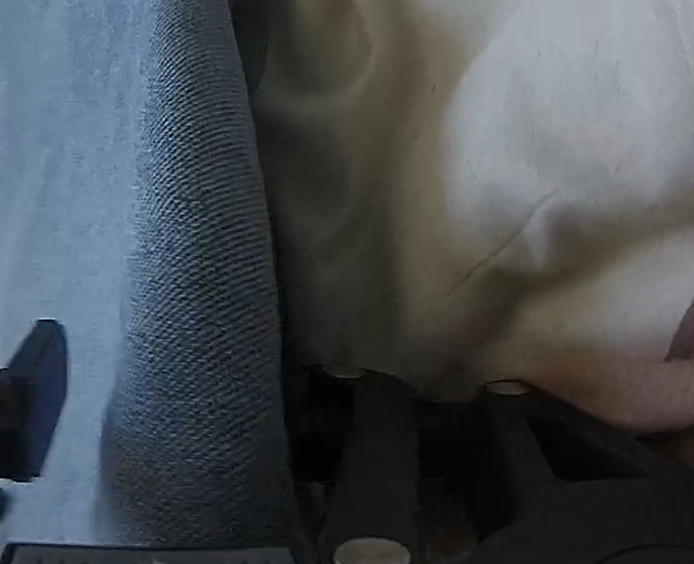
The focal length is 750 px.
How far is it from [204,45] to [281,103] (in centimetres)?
5.1

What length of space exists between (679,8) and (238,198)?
6.8 centimetres

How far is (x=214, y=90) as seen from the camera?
0.11m

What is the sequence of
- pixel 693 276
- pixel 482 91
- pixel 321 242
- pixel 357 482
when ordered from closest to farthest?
pixel 357 482, pixel 693 276, pixel 482 91, pixel 321 242

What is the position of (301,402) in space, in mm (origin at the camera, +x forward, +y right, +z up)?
(106, -6, -17)

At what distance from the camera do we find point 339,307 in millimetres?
155

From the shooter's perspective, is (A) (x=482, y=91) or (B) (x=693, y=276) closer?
(B) (x=693, y=276)

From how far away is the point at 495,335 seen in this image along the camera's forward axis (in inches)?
5.01

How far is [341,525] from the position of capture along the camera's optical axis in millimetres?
68

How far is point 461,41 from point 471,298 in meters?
0.04

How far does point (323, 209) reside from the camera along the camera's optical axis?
157 mm

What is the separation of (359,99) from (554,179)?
0.05 meters

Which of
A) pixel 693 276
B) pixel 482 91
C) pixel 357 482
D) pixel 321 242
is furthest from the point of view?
pixel 321 242

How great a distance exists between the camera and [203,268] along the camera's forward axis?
100mm

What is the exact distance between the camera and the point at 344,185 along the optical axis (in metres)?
0.15

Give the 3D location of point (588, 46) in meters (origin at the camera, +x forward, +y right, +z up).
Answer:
(0.103, 0.037, 0.032)

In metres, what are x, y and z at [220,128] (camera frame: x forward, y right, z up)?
(0.109, -0.019, 0.023)

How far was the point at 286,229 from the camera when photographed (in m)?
0.17

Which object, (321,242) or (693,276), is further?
(321,242)

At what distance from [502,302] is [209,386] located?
0.05 m

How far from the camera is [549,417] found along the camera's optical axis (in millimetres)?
93

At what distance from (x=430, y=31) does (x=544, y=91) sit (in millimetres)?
31

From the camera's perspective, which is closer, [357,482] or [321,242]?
[357,482]
